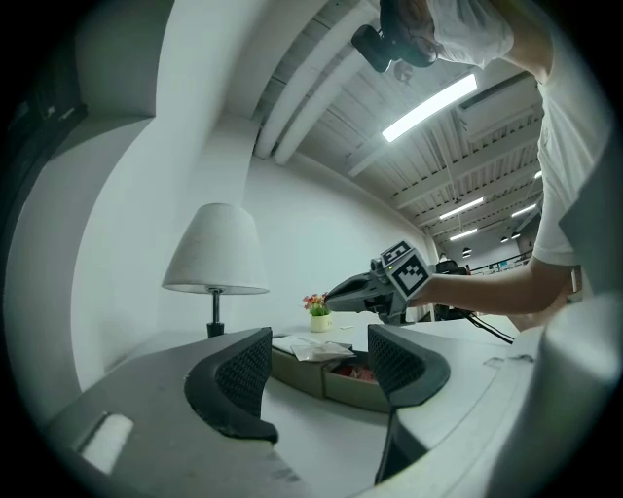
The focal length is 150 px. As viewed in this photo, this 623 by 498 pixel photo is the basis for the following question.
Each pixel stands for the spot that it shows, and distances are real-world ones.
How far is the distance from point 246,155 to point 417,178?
10.127 ft

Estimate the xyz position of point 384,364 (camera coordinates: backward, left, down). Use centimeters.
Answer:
(-6.1, -3.6, 5.9)

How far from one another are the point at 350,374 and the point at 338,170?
2.336 meters

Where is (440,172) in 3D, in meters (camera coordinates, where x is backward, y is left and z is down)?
(-2.166, -2.504, -1.552)

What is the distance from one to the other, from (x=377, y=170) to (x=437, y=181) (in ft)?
4.297

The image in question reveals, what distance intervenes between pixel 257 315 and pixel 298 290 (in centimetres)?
42.1

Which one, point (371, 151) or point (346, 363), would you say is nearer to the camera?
point (346, 363)

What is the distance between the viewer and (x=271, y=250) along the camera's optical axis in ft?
4.064

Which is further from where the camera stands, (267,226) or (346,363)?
(267,226)

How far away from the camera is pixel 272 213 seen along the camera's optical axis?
1.332 meters

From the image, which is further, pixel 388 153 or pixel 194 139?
pixel 388 153

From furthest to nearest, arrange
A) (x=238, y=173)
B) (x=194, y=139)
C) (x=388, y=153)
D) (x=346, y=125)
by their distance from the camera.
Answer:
(x=388, y=153) → (x=346, y=125) → (x=238, y=173) → (x=194, y=139)

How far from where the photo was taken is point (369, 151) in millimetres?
1769

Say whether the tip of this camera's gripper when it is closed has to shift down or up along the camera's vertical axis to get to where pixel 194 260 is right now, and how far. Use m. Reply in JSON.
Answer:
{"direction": "up", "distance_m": 0.039}

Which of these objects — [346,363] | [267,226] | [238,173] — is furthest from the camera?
[267,226]

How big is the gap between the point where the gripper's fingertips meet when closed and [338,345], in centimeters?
24.6

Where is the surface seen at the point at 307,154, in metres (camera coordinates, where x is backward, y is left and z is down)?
(-1.723, 0.091, -1.272)

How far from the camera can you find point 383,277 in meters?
0.246

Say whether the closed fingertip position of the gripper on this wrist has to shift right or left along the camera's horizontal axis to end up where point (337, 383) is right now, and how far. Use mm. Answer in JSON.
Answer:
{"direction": "right", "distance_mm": 28}

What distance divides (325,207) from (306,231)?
0.471 m

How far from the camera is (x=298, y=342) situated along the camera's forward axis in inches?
12.52

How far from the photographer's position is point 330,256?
1.628 metres

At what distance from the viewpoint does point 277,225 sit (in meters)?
1.337

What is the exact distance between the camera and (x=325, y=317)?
0.689 meters

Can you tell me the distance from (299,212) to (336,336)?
1.244 metres

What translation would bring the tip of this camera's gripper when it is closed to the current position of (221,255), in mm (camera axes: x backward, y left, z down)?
(-99, 154, -46)

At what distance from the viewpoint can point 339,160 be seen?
2.125 metres
